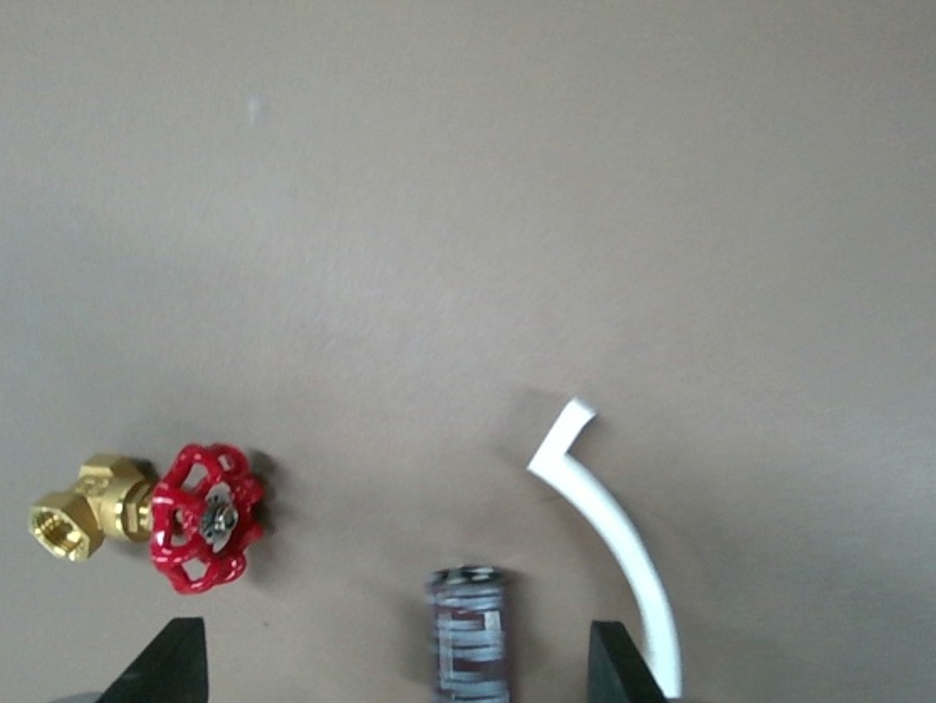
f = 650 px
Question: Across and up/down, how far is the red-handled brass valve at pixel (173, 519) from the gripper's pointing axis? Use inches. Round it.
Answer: It's 3 inches left and 1 inch up in the gripper's frame.

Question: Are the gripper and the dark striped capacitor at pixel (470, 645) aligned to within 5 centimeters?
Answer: Yep.

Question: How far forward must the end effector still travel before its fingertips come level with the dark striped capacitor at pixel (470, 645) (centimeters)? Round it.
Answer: About 4 centimeters.

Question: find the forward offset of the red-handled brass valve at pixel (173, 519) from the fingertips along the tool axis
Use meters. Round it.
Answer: Roughly 0.04 meters.

